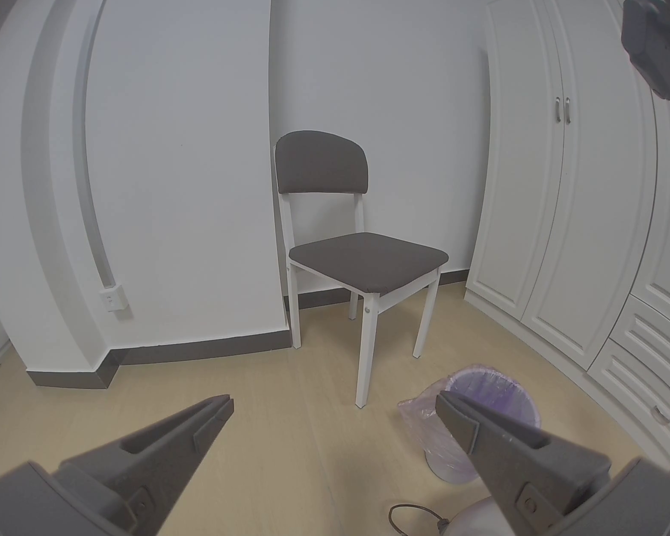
The surface at (441,234): how much farther than the surface at (287,464)?
=> About 0.843 meters.
distance from the surface at (271,404) to the surface at (441,234)?
=> About 1.255 meters.
Guess how far the surface at (271,404) is from the lens.
=> About 0.612 meters.
